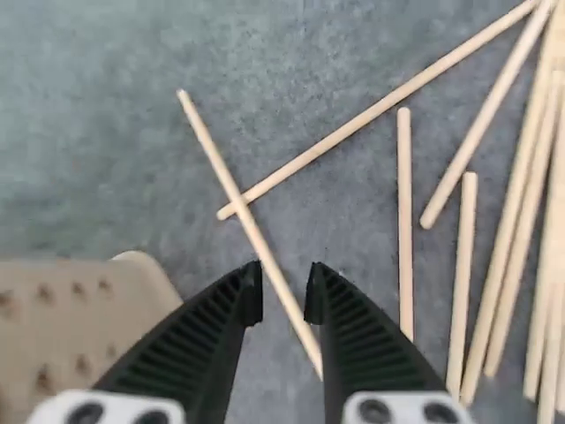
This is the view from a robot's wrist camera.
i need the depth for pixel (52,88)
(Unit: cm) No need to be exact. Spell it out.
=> Twenty-four centimetres
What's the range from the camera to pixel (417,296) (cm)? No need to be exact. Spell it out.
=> Eighteen centimetres
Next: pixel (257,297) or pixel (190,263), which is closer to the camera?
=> Pixel (257,297)
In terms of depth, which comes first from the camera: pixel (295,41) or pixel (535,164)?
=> Pixel (535,164)
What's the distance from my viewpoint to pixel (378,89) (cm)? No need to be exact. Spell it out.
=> Twenty centimetres
